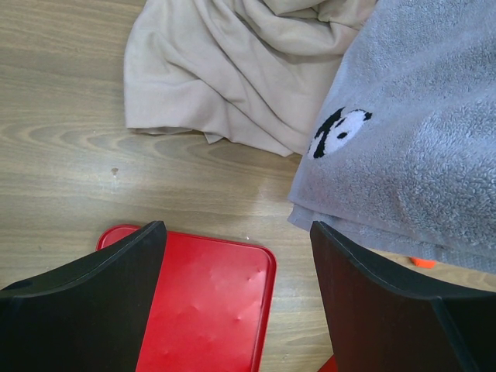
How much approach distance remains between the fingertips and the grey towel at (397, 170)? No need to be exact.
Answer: 0.01 m
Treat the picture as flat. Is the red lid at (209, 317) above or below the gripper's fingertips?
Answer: Below
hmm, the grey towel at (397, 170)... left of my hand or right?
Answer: Right
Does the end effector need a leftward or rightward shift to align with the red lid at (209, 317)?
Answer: Left
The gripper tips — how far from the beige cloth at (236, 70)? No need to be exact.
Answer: 0.22 m
